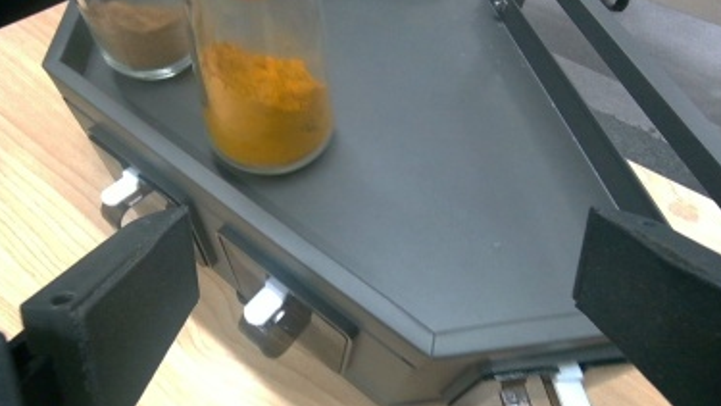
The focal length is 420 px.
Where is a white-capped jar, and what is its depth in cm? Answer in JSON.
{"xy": [252, 0], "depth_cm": 13.4}
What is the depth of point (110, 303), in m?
0.064
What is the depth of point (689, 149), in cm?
16.3
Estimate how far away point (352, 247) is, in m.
0.181
